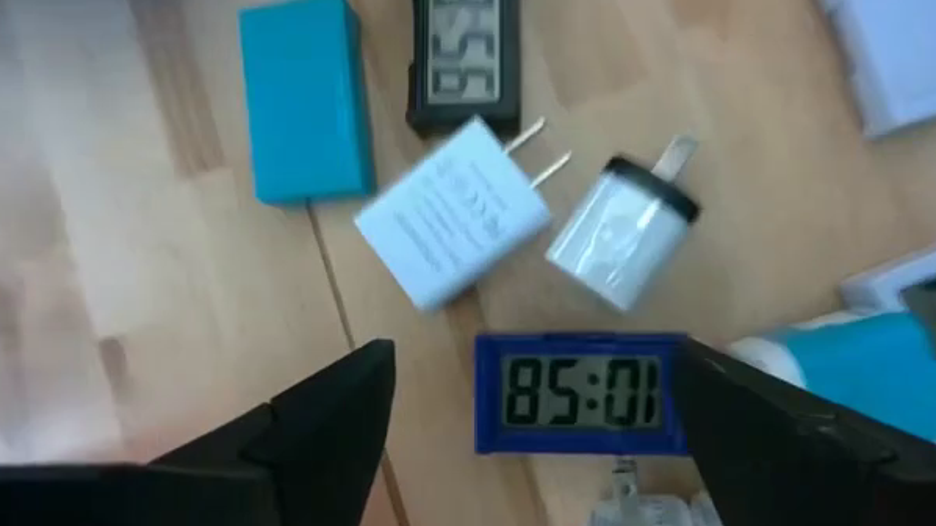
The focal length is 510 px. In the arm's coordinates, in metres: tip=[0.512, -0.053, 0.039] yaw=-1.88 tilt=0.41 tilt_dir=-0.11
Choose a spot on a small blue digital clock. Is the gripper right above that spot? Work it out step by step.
Small blue digital clock: at (579, 395)
Where the gripper would land: (538, 345)
Offset right in the picture ≈ 0.012 m
Offset up in the picture ≈ -0.013 m
Picture right, in the arm's axes = (cos(yaw), sin(yaw)) = (cos(-1.88), sin(-1.88)) = (-0.304, -0.953)
Picture up, in the arm's axes = (-sin(yaw), cos(yaw)) = (0.953, -0.304)
Move = offset right * picture right + offset up * picture up = 0.012 * (-0.304, -0.953) + (-0.013) * (0.953, -0.304) = (-0.016, -0.007) m
Target = tip + move = (0.512, -0.053) + (-0.016, -0.007) = (0.496, -0.060) m
Distance to move = sqrt((-0.016)^2 + (-0.007)^2) = 0.017 m
Lined up (within 0.02 m)? 0.017 < 0.02, so yes
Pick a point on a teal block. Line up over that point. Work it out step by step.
Teal block: at (307, 97)
Where the gripper would land: (538, 345)
Offset right in the picture ≈ -0.069 m
Offset up in the picture ≈ 0.075 m
Picture right, in the arm's axes = (cos(yaw), sin(yaw)) = (cos(-1.88), sin(-1.88)) = (-0.304, -0.953)
Picture up, in the arm's axes = (-sin(yaw), cos(yaw)) = (0.953, -0.304)
Move = offset right * picture right + offset up * picture up = -0.069 * (-0.304, -0.953) + 0.075 * (0.953, -0.304) = (0.092, 0.043) m
Target = tip + move = (0.512, -0.053) + (0.092, 0.043) = (0.604, -0.010) m
Distance to move = sqrt(0.092^2 + 0.043^2) = 0.102 m
Already lined up (within 0.02 m)? 0.102 >= 0.02, so no
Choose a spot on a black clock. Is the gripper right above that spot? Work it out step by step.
Black clock: at (464, 55)
Where the gripper would land: (538, 345)
Offset right in the picture ≈ -0.022 m
Offset up in the picture ≈ 0.088 m
Picture right, in the arm's axes = (cos(yaw), sin(yaw)) = (cos(-1.88), sin(-1.88)) = (-0.304, -0.953)
Picture up, in the arm's axes = (-sin(yaw), cos(yaw)) = (0.953, -0.304)
Move = offset right * picture right + offset up * picture up = -0.022 * (-0.304, -0.953) + 0.088 * (0.953, -0.304) = (0.091, -0.006) m
Target = tip + move = (0.512, -0.053) + (0.091, -0.006) = (0.603, -0.059) m
Distance to move = sqrt(0.091^2 + (-0.006)^2) = 0.091 m
Lined up (within 0.02 m)? 0.091 >= 0.02, so no
